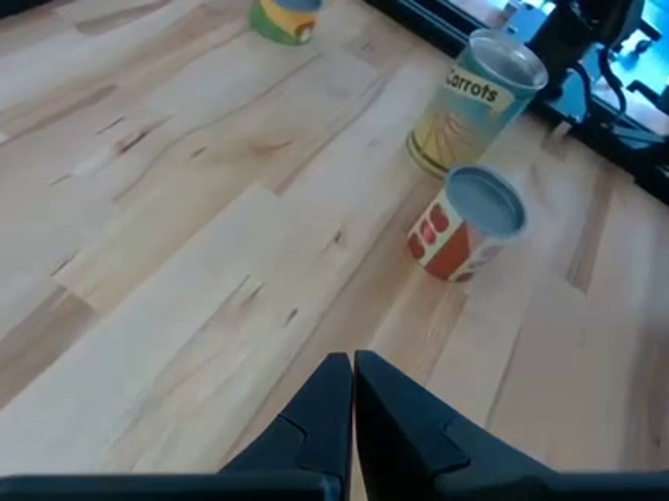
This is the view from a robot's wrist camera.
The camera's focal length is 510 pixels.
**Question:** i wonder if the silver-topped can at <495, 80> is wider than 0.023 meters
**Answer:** Yes

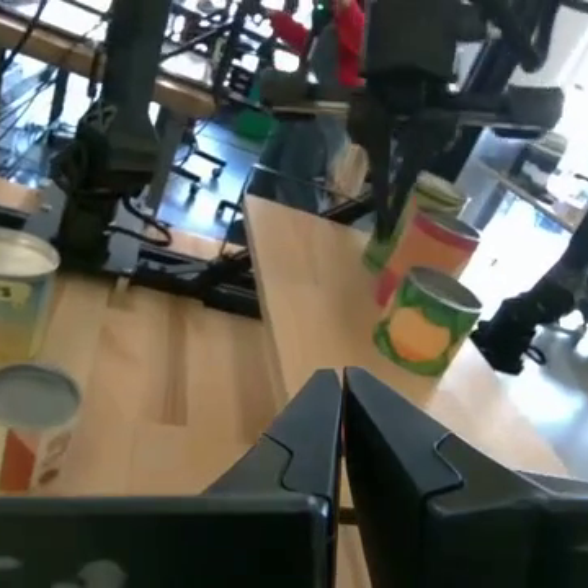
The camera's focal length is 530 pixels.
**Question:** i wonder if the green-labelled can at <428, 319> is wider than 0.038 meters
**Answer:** Yes

